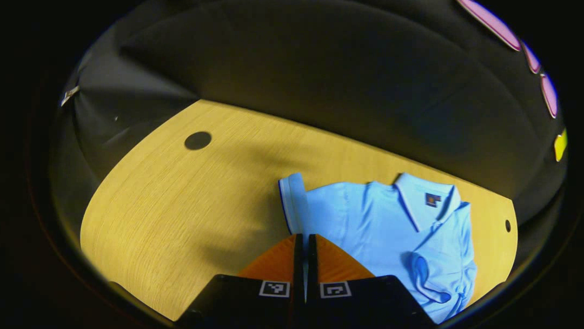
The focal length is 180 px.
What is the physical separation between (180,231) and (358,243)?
0.239 m

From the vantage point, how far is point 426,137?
0.728 ft

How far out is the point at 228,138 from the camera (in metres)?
0.295

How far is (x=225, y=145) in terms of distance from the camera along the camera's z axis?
284mm

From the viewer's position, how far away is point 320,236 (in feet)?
0.451

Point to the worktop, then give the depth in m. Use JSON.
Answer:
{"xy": [178, 210], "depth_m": 0.202}

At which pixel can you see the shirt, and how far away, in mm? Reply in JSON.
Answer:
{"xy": [389, 232], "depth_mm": 202}

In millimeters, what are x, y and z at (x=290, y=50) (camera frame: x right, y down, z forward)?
(-6, -171, 183)

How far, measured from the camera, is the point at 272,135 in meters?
0.307

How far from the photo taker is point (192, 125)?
312 mm

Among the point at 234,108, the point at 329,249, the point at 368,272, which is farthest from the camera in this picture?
the point at 234,108

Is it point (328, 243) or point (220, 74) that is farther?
point (220, 74)

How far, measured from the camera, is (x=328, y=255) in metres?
0.106

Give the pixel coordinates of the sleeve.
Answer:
[293,202]

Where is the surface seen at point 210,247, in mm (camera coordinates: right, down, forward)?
(-106, 119, 178)

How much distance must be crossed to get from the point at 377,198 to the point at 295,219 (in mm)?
150

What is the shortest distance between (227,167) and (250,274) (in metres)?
0.203

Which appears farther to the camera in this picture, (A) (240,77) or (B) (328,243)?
(A) (240,77)

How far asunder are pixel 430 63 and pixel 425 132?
13.8cm

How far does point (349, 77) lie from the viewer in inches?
7.61
